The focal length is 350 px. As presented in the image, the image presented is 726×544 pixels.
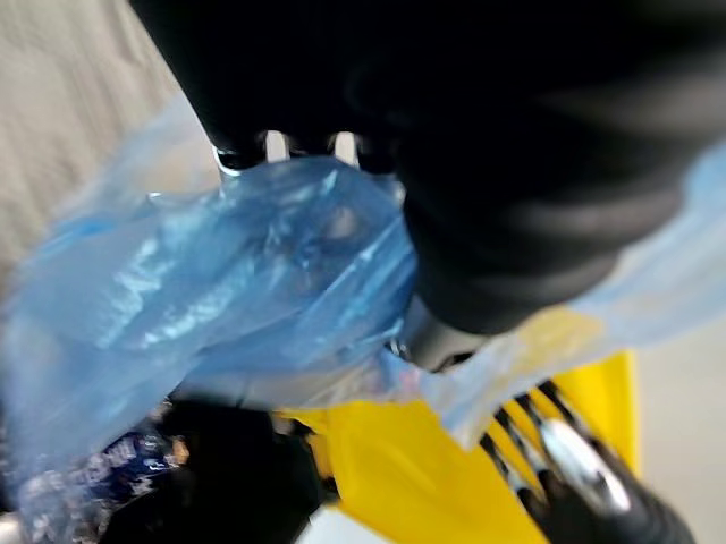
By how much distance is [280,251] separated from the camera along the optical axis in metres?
0.116

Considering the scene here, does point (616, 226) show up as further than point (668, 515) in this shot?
No

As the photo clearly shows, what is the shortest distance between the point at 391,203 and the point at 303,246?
0.105 feet

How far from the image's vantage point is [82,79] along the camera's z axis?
597mm

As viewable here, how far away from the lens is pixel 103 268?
134 mm

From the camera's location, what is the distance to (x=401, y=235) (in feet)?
0.363

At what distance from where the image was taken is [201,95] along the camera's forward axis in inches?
3.15

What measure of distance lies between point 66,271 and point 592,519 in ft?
0.858

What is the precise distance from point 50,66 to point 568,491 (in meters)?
0.869

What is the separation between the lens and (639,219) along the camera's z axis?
0.166 feet

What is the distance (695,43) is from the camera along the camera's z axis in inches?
1.43

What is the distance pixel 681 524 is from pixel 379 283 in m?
0.197

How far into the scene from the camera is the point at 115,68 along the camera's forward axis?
0.636 metres

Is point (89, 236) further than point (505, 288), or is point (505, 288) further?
point (89, 236)

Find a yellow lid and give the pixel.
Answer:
(420,477)

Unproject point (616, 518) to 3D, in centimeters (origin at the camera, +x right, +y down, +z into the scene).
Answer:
(11.8, 10.9, 17.0)

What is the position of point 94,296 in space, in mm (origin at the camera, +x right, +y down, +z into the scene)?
(-104, 1, 133)

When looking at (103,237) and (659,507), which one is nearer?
(103,237)
